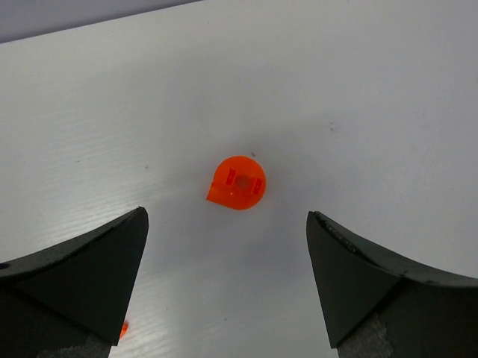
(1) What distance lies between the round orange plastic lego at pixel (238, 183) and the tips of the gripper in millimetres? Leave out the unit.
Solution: 102
